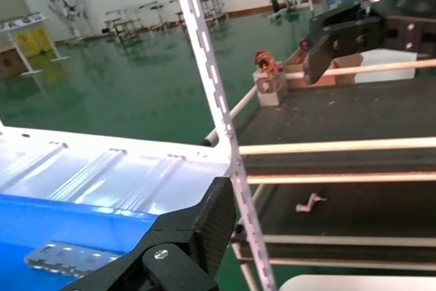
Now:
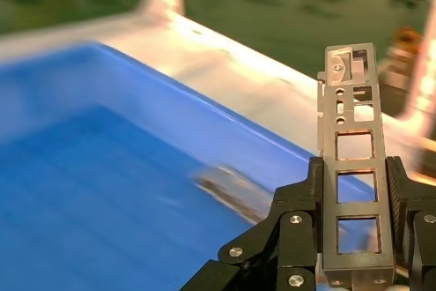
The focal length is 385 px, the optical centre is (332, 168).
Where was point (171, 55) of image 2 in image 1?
[3, 164]
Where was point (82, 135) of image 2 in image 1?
out of view
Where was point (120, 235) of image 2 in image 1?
out of view
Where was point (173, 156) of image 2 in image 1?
[4, 251]
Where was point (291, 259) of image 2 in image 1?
on the gripper
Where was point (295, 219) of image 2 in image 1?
on the gripper
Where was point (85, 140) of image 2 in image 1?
out of view
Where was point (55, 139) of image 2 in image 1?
out of view
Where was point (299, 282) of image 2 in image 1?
on the gripper
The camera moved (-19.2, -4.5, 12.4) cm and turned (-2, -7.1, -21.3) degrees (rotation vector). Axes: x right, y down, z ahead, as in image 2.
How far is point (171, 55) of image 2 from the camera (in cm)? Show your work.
In image 1: (3, 164)
Lens distortion: too large to triangulate
Depth: about 60.0 cm
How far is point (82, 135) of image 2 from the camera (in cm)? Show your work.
In image 1: out of view, so can't triangulate
Depth: about 39.1 cm
